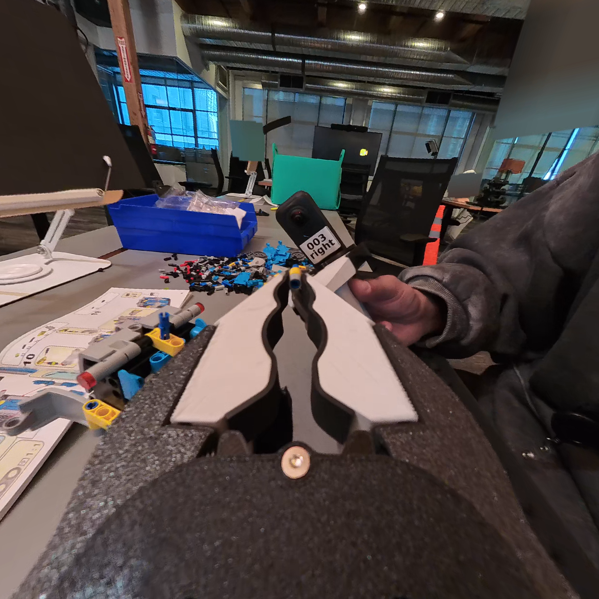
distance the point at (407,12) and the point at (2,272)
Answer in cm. Around 563.3 cm
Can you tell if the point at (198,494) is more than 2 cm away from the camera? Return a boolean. True
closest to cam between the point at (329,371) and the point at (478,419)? The point at (329,371)
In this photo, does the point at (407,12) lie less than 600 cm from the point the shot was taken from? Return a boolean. True
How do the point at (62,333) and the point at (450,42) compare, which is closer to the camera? The point at (62,333)
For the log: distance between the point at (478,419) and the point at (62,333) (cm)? Around 43.7 cm
